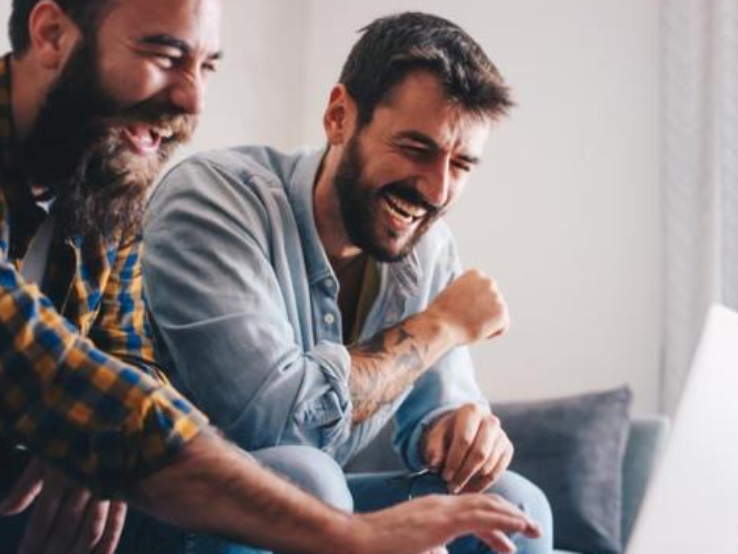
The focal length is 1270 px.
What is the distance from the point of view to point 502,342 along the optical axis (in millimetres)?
3488

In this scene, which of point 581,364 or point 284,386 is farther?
point 581,364

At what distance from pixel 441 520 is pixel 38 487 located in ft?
1.45

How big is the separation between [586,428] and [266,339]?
138 centimetres

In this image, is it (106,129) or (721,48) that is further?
(721,48)

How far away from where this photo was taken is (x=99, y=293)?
4.68 ft

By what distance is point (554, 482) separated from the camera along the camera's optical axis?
2.77 metres

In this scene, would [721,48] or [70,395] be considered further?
[721,48]

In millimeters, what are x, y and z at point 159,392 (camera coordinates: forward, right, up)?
(1014, -166, -92)

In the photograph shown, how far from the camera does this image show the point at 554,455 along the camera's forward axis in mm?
2798

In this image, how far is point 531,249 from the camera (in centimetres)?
349

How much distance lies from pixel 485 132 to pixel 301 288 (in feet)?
1.21

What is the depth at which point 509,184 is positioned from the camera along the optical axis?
3548 mm

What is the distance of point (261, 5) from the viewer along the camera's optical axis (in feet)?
12.0

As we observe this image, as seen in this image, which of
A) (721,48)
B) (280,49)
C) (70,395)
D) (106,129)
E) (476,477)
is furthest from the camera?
(280,49)

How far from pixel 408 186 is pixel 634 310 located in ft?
5.38

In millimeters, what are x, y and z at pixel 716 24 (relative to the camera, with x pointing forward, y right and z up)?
(3219, 887, 645)

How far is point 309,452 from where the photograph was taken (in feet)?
4.59

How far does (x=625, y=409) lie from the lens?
2869 millimetres

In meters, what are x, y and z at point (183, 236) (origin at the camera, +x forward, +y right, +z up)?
(1.70, -0.25, 0.05)

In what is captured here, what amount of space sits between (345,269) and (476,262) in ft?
5.54

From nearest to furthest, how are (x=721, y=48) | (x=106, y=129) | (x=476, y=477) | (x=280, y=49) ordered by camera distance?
(x=106, y=129) → (x=476, y=477) → (x=721, y=48) → (x=280, y=49)

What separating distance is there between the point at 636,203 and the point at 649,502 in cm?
253
